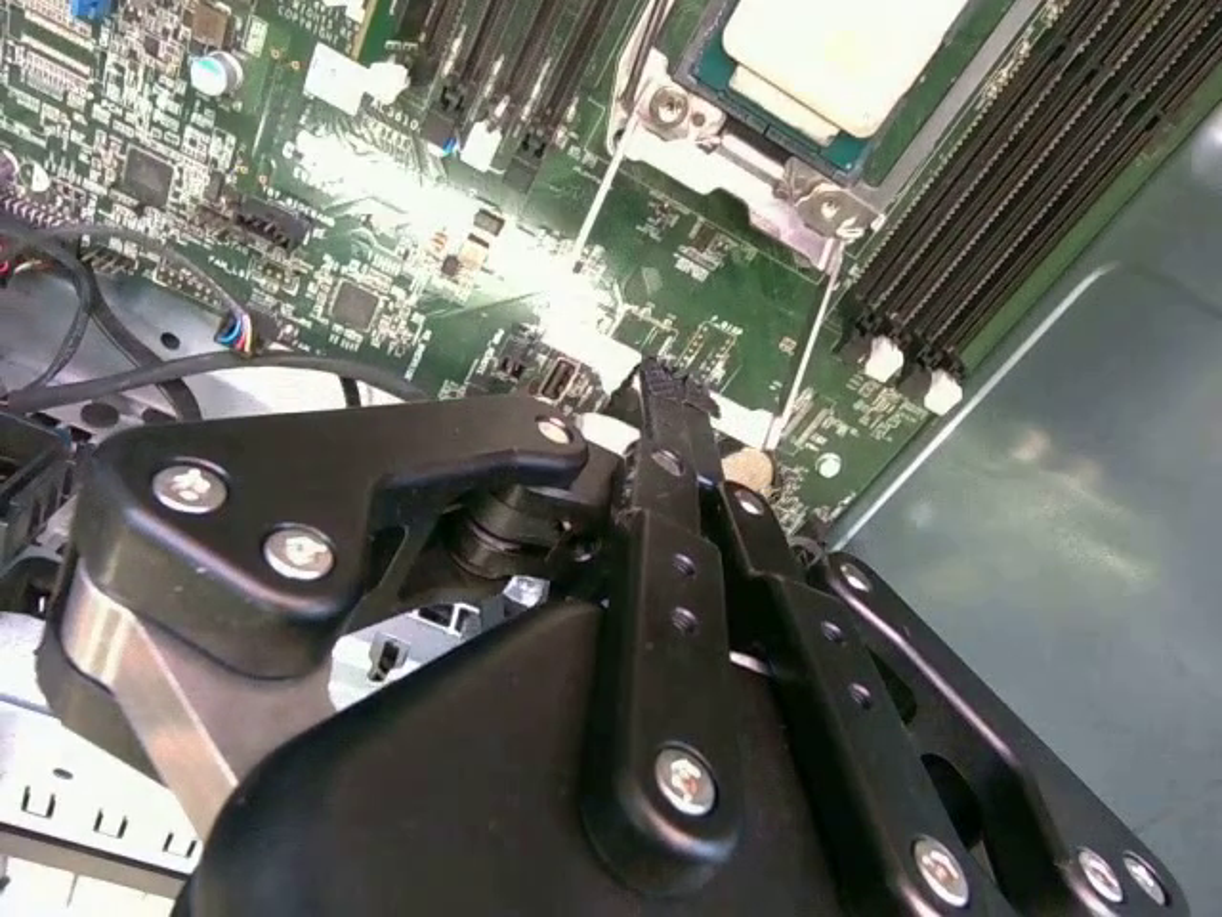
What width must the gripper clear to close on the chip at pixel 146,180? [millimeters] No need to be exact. Approximately 12 mm.
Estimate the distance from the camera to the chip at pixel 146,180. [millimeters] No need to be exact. Approximately 191 mm.
